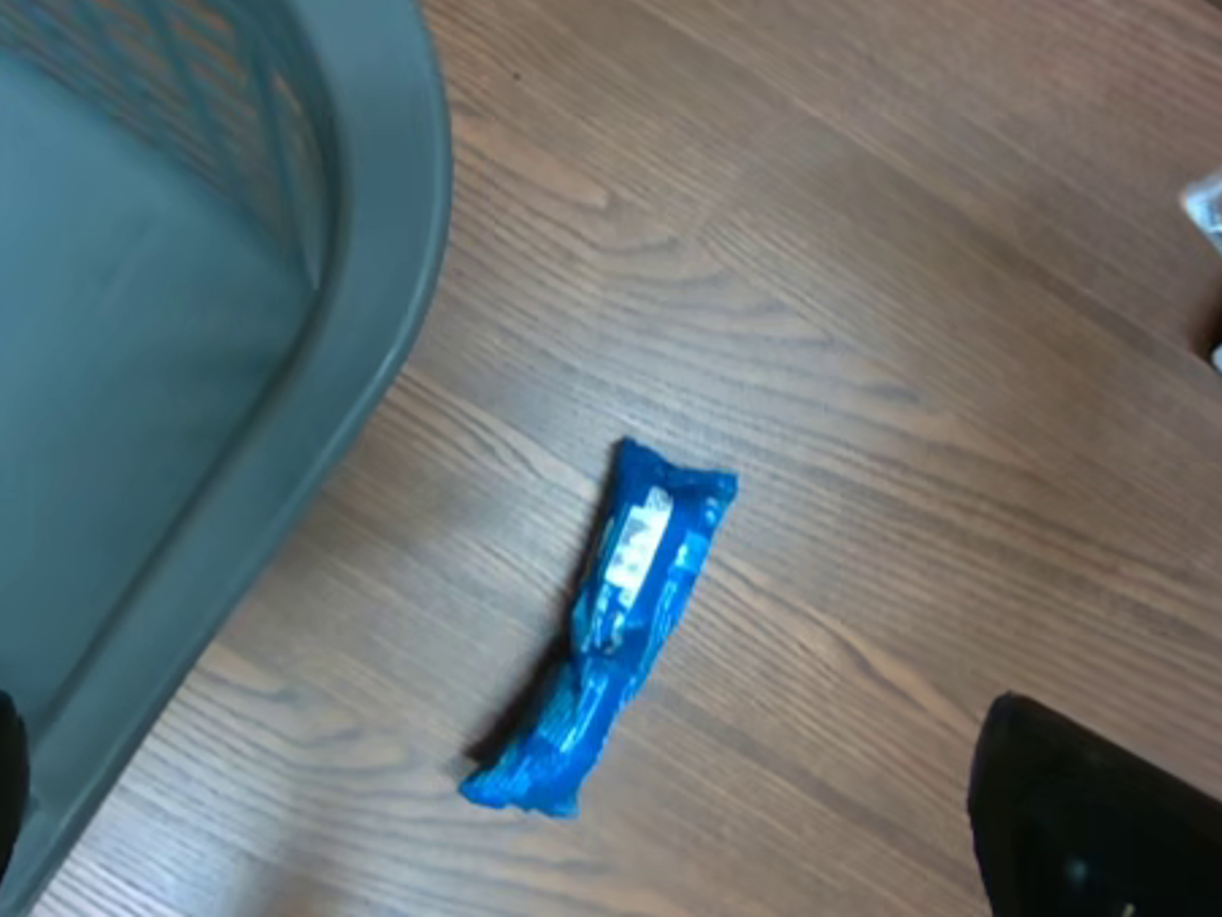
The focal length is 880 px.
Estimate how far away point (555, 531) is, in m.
0.433
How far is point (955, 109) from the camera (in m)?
0.445
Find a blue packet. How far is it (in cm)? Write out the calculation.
Position in the image: (671, 499)
Edges: (521, 807), (679, 469)
Apparent size = √((679 − 521)² + (807 − 469)²) = 373 px
Physical size ≈ 17.9 cm
Depth = focal length × physical size / apparent size = 880 × 17.9 / 373 = 42.2 cm
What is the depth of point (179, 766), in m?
0.424
